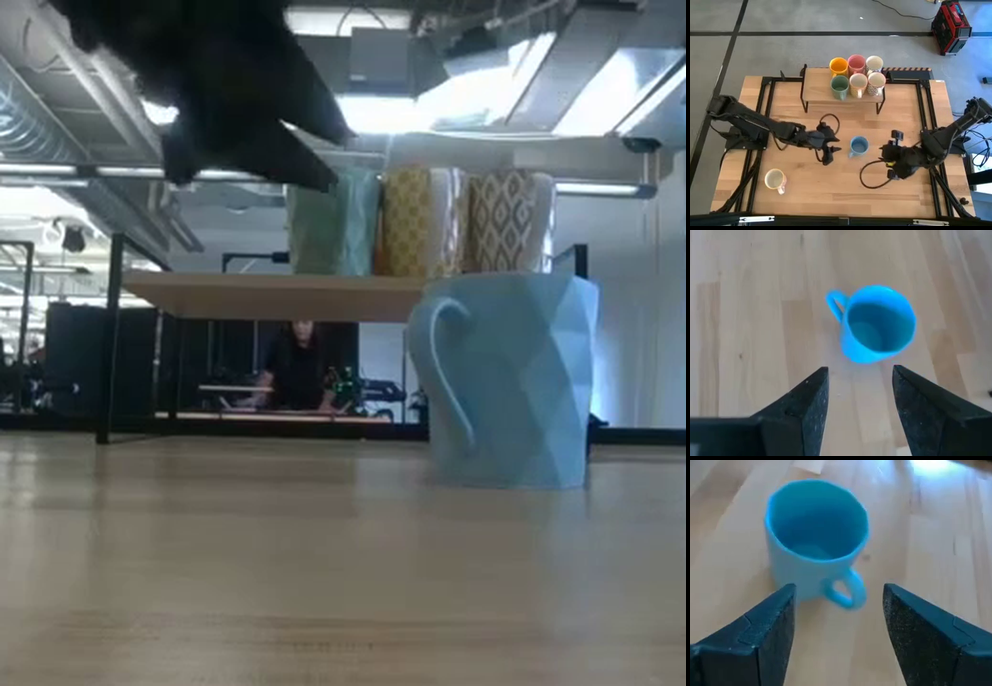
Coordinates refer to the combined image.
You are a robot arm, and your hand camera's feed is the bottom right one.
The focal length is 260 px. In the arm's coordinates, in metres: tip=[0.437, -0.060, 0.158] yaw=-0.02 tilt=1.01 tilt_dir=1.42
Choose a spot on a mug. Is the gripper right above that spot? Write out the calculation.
Mug: at (817, 550)
Spot straight below the gripper: (791, 670)
Error right in the picture ≈ 0.021 m
Error up in the picture ≈ 0.129 m
Picture right, in the arm's axes = (cos(yaw), sin(yaw)) = (cos(-0.02), sin(-0.02)) = (1.000, -0.020)
Picture up, in the arm's axes = (-sin(yaw), cos(yaw)) = (0.020, 1.000)
Move = error right × picture right + error up × picture up = 0.021 × (1.000, -0.020) + 0.129 × (0.020, 1.000) = (0.024, 0.129) m
Target = tip + move = (0.437, -0.060) + (0.024, 0.129) = (0.461, 0.069) m
Distance to move = √(0.024² + 0.129²) = 0.131 m
Lined up (within 0.02 m)? 0.131 ≥ 0.02, so no
